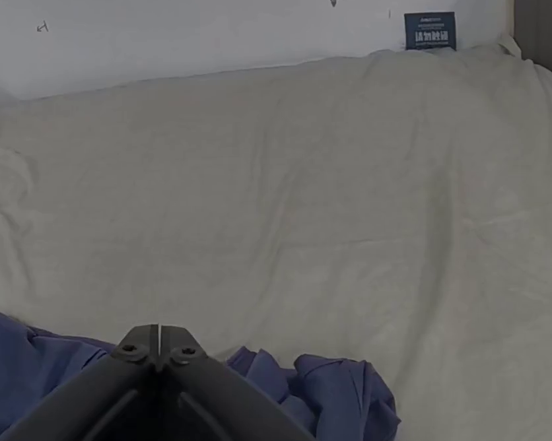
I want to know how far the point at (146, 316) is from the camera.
353 millimetres.
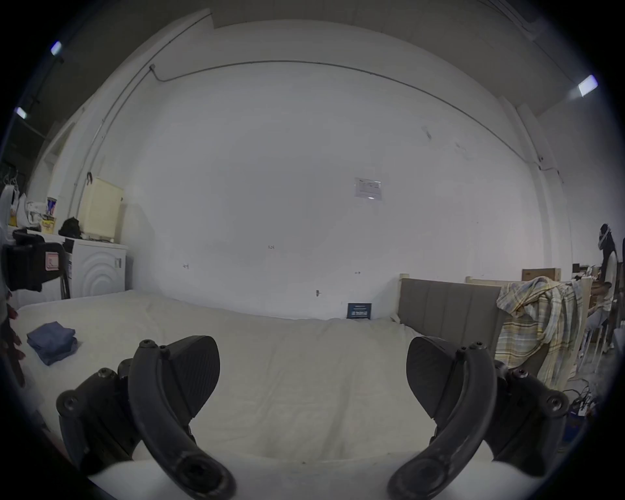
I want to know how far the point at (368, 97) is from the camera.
1431 millimetres.
